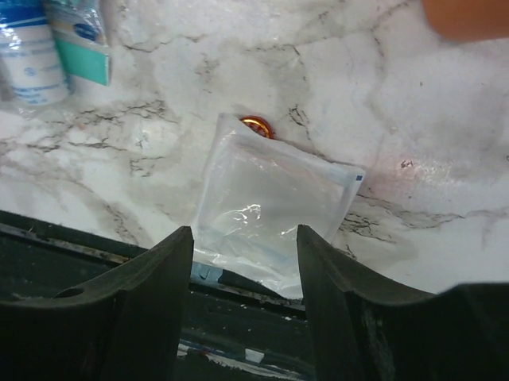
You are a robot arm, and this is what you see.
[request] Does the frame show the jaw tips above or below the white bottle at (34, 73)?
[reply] below
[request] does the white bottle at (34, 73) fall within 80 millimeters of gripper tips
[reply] no
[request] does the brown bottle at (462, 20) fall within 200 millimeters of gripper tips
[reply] yes
